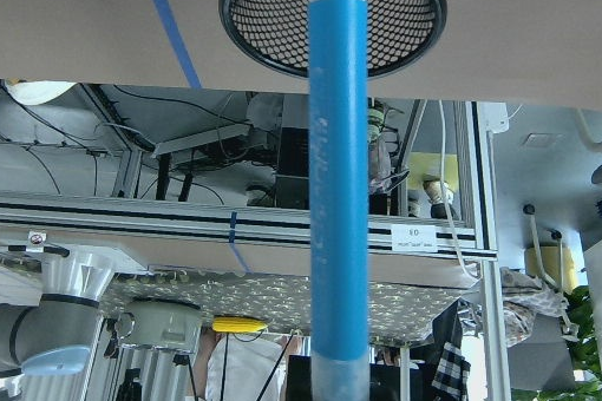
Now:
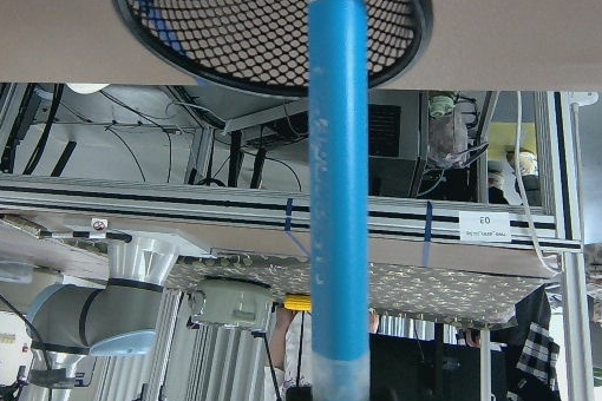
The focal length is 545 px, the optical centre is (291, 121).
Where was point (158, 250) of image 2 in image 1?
[96, 265]
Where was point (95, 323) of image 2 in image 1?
[25, 342]
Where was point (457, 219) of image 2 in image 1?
[389, 232]
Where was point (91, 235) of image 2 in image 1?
[27, 248]
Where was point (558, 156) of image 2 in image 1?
[477, 174]
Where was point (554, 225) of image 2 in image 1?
[474, 237]
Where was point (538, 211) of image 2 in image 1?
[460, 224]
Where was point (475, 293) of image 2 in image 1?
[399, 307]
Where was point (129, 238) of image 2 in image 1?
[66, 253]
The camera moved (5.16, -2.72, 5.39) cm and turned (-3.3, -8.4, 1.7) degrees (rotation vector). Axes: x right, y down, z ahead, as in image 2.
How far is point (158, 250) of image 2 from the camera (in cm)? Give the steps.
Match in image 1: (96, 265)
Lens distortion: small
With the camera's turn undone = (96, 265) rotated by (3.3, 8.4, -1.7) degrees = (188, 231)
Parallax in x = 188 - 158 = 30 px
Pixels from centre = 188 - 291 = -103 px
Depth = (focal length × move right - pixels from centre × move ahead) / parallax = (545 × 5.16 - (-103) × 5.39) / 30 = (2812.2 - (-555.17)) / 30 = 3367.37 / 30 = 112.2 cm
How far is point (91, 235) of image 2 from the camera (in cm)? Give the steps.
Match in image 1: (27, 248)
Lens distortion: small
With the camera's turn undone = (27, 248) rotated by (3.3, 8.4, -1.7) degrees = (125, 215)
Parallax in x = 125 - 91 = 34 px
Pixels from centre = 125 - 291 = -166 px
Depth = (focal length × move right - pixels from centre × move ahead) / parallax = (545 × 5.16 - (-166) × 5.39) / 34 = (2812.2 - (-894.74)) / 34 = 3706.94 / 34 = 109.0 cm
